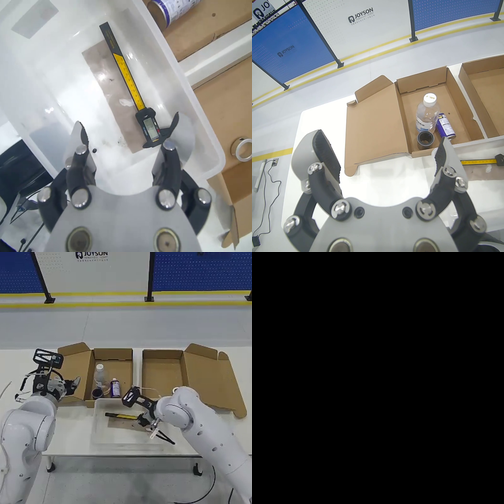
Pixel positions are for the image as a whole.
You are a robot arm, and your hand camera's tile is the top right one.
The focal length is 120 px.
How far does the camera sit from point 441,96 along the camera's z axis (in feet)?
1.52

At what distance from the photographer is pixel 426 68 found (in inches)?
65.38

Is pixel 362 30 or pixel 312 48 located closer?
pixel 362 30

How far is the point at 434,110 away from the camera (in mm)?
288

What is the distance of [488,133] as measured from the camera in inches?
13.08

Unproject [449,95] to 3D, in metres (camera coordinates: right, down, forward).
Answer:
(0.293, -0.126, 0.455)

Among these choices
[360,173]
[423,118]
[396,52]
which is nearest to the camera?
[423,118]

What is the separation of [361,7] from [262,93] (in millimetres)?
3186

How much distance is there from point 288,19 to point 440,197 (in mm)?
2773

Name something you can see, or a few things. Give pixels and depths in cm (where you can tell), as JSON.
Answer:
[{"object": "water bottle", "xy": [428, 115]}, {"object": "black ring", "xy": [425, 139]}, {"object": "blue can", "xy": [446, 125], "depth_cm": 36.4}]

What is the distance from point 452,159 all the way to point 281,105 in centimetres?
328.1

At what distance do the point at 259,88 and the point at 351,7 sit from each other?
2.94 m

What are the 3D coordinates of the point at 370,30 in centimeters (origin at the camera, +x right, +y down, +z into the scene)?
(-13.6, -163.4, 198.3)

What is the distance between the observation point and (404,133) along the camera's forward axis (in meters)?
0.38

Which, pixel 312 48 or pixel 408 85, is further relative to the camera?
pixel 312 48

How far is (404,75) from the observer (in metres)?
1.75

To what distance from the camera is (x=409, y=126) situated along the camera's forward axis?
1.478 ft

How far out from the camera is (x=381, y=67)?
1980mm
